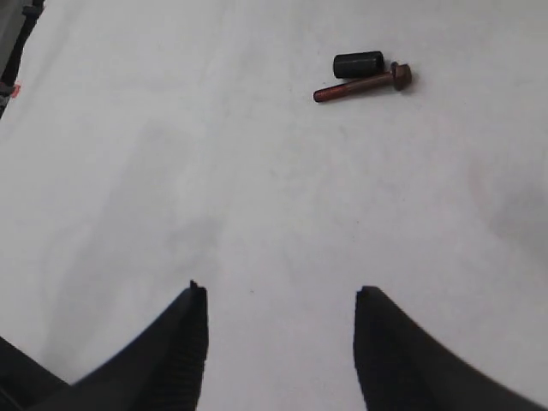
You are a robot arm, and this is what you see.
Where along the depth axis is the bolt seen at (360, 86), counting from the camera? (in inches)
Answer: It's roughly 12.1in from the lens.
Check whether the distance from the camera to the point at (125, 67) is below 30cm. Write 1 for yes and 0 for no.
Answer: 0
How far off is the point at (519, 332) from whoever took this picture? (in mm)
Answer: It's roughly 226mm from the lens.
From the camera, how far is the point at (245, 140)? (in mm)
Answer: Approximately 364mm.
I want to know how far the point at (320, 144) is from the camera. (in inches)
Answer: 12.7in from the camera.
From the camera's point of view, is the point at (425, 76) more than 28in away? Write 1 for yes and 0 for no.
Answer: 0
